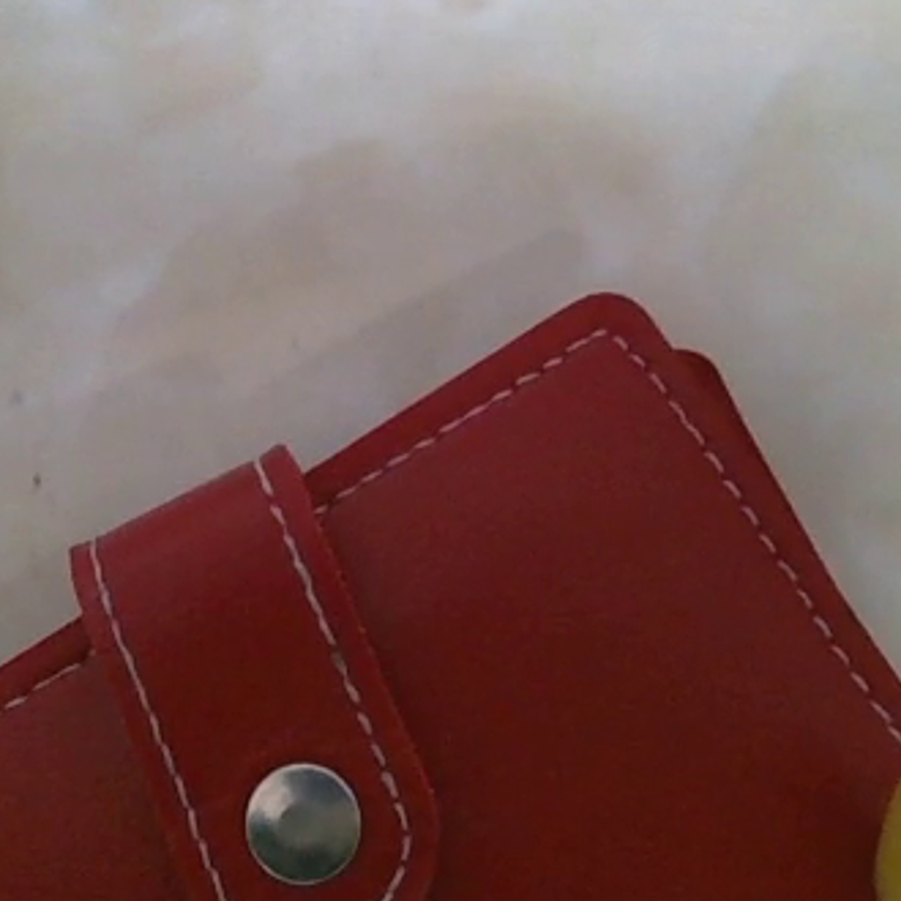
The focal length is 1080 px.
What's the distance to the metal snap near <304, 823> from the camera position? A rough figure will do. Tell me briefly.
The distance between the lens and the metal snap near <304, 823> is 9 centimetres.
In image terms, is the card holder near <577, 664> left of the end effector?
No.
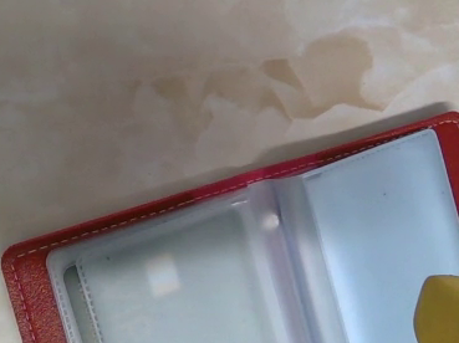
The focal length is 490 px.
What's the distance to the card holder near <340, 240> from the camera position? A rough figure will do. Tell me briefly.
The distance between the lens and the card holder near <340, 240> is 16 centimetres.
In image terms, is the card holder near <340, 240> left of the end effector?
No.
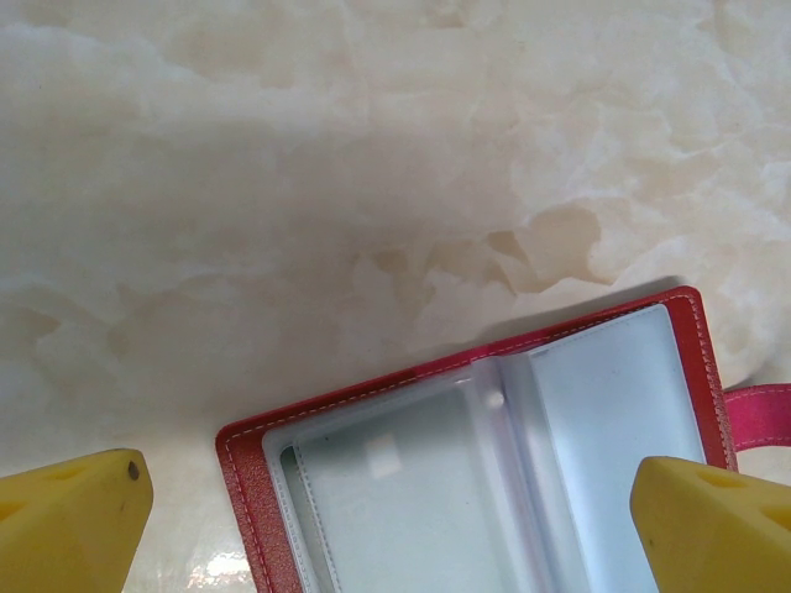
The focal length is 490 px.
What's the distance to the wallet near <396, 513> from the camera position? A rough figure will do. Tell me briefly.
The distance between the lens and the wallet near <396, 513> is 14 centimetres.
